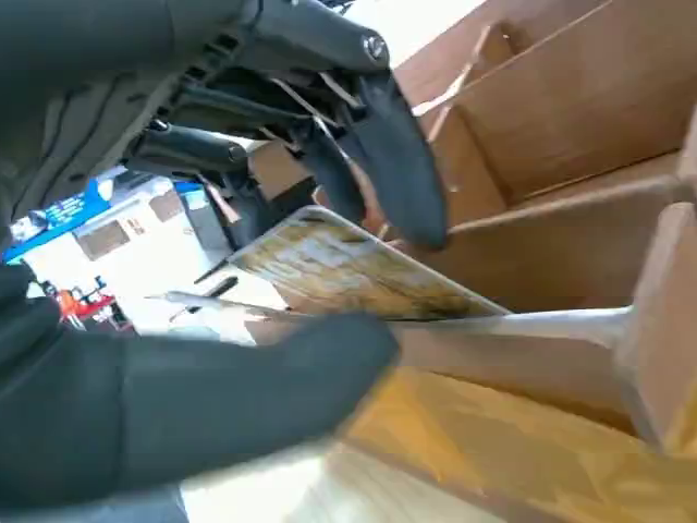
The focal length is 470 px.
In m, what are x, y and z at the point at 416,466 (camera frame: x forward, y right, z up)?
(0.167, 0.024, -0.073)

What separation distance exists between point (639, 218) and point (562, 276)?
0.02 m

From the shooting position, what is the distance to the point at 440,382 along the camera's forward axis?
121mm

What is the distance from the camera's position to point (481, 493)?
5.65 inches

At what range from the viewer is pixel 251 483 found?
229 mm

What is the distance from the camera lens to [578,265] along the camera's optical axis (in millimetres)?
111

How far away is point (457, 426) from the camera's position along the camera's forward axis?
0.13m

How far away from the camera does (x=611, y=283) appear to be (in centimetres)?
10.8

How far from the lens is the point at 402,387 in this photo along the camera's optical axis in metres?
0.14

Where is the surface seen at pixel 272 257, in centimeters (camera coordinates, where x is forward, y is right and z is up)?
(11.0, -1.8, 0.1)

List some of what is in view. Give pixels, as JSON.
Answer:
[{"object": "card", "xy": [346, 267]}]

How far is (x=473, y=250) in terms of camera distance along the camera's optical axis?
0.423ft
